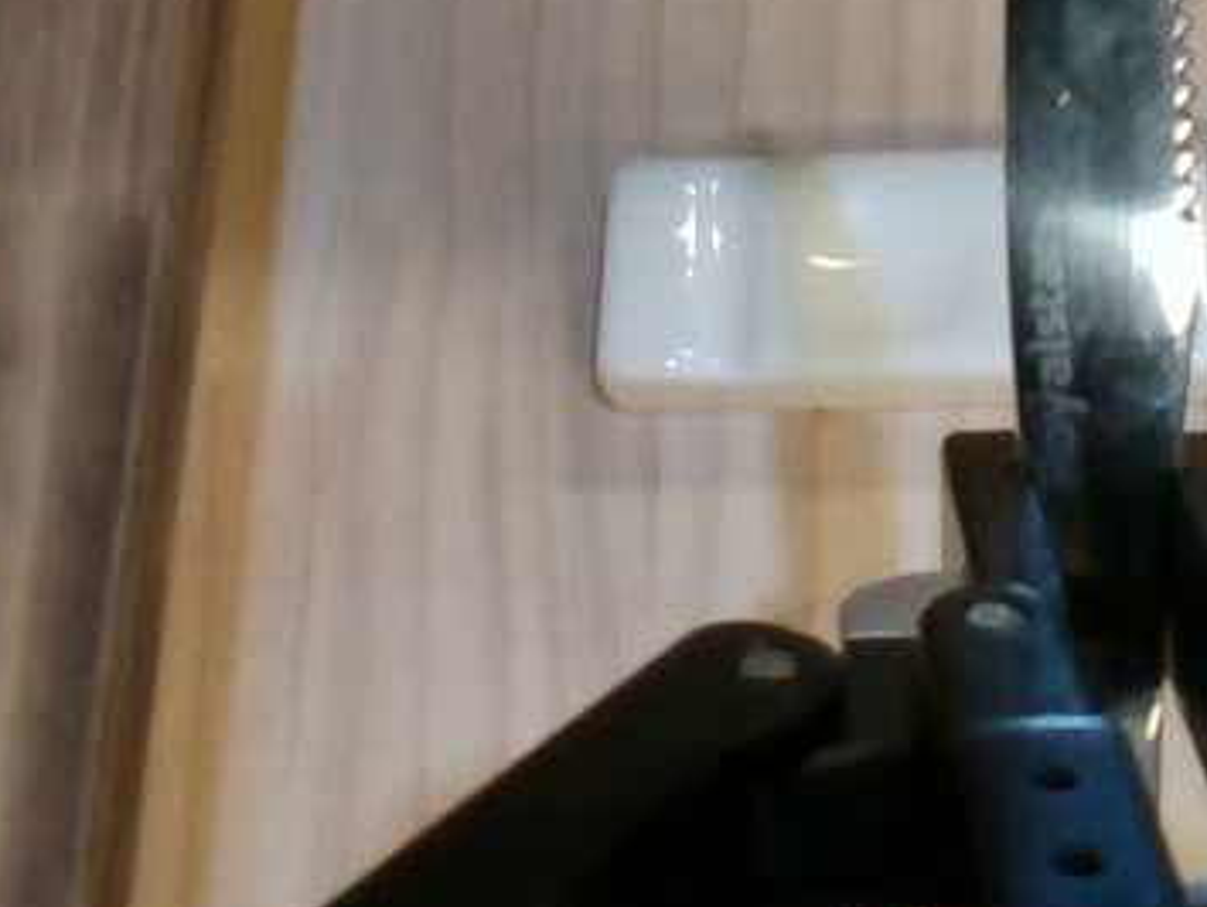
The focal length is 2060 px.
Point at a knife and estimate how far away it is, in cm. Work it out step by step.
Pixel: (1103, 141)
Endpoints: (1006, 68), (1187, 62)
Size in pixels = √((1187 - 1006)² + (68 - 62)²) = 181 px
Physical size ≈ 1.4 cm
Distance = focal length · physical size / size in pixels = 2060 · 1.4 / 181 = 15.9 cm
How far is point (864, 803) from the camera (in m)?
0.130
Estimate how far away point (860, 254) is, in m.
0.359
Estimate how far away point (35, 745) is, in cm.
26.0
